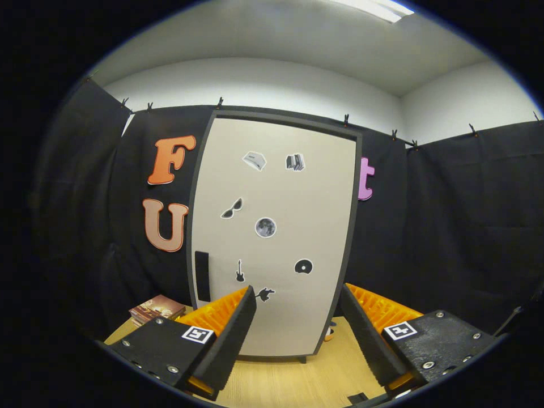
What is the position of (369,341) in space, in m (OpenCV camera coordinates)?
(0.048, 0.086, 0.062)

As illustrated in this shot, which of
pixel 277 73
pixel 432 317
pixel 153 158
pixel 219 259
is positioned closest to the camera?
pixel 432 317

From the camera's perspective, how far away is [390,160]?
0.96 m

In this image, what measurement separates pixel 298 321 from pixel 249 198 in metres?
0.34

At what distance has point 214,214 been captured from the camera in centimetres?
34.7

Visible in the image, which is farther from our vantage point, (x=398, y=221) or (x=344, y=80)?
(x=344, y=80)

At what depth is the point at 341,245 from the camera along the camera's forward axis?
1.172 ft

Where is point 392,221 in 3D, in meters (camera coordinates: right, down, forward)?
(0.711, 0.113, 0.928)

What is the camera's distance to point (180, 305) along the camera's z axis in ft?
2.07

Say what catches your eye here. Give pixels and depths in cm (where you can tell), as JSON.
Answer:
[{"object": "wooden floor", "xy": [293, 379]}, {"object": "closed shoe cabinet door", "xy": [273, 238], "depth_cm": 35.1}]

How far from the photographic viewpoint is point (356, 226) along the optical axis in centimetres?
93.3

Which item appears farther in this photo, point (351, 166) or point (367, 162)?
point (367, 162)

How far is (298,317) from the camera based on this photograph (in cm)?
34.6

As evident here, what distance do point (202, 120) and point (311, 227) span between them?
95.7 centimetres

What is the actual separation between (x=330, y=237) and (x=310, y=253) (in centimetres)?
5.3

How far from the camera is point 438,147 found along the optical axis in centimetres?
67.6

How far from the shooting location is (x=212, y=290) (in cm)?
34.0

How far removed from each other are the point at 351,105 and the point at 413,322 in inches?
61.06
